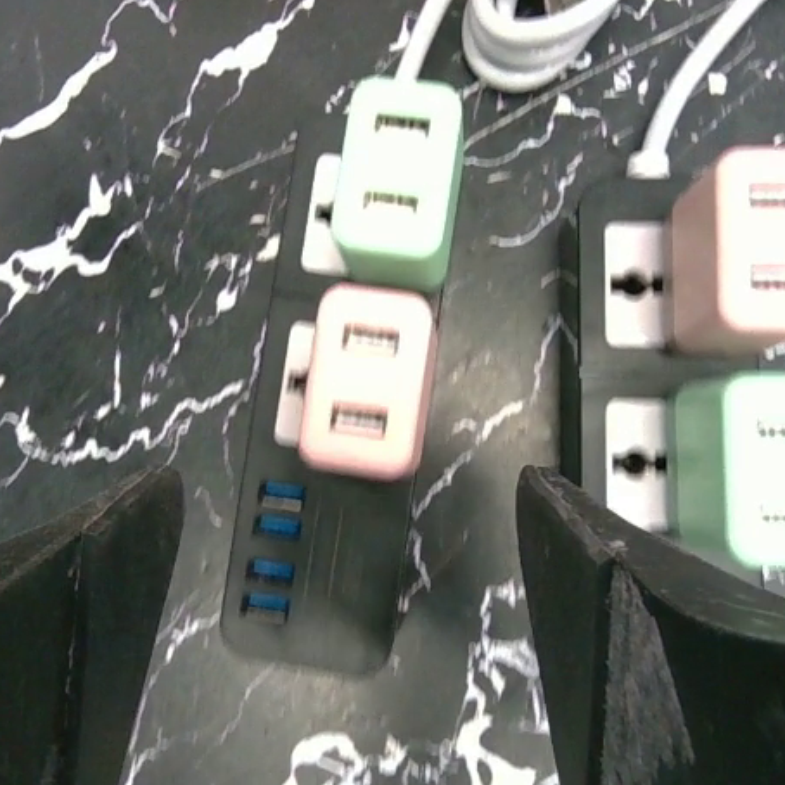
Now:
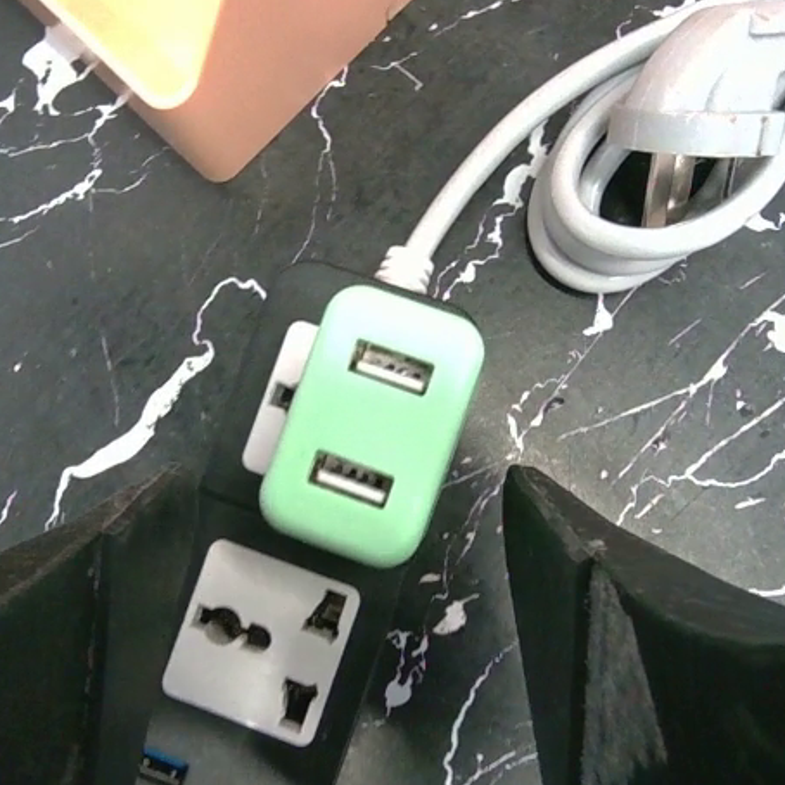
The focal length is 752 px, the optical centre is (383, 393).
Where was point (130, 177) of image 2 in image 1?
out of view
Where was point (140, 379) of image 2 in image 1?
[64, 70]
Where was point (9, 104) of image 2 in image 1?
out of view
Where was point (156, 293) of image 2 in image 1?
[80, 7]
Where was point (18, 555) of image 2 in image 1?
on the gripper
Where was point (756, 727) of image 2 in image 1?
on the gripper
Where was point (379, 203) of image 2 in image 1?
out of view
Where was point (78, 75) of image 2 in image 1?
out of view
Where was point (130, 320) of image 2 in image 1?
[60, 27]
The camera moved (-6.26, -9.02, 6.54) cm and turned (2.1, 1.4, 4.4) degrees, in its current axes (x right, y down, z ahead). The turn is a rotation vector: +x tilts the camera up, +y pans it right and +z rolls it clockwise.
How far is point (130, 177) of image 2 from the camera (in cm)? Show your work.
Same point in image 1: out of view, so can't triangulate
Depth ≈ 20.0 cm
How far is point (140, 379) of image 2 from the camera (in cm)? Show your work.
Same point in image 1: (64, 70)
Lens distortion: small
Corrected for the turn = (64, 70) rotated by (-2.1, -1.4, -4.4) degrees = (24, 125)
Shift in y = 125 - 379 = -254 px
Pixels from centre = 125 - 393 = -268 px
Depth = (focal length × move down - pixels from centre × move ahead) / shift = (752 × (-9.02) - (-268) × 6.54) / (-254) = (-6783.04 - (-1752.72)) / (-254) = -5030.32 / (-254) = 19.8 cm
